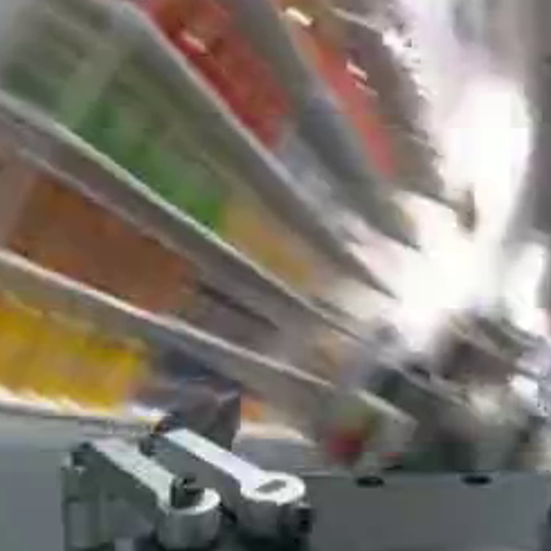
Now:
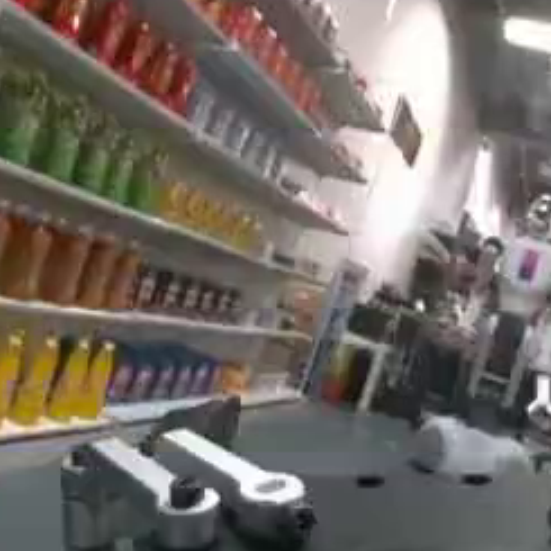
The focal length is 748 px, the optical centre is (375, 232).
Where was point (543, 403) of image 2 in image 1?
hidden
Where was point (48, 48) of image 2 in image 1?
[164, 61]
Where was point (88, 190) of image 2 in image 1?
[165, 197]
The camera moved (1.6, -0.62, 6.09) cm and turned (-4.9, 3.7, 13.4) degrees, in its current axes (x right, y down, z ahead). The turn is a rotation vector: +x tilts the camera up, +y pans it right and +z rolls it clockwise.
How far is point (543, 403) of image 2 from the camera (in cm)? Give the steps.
Match in image 1: hidden, so can't triangulate
Depth ≈ 441.9 cm
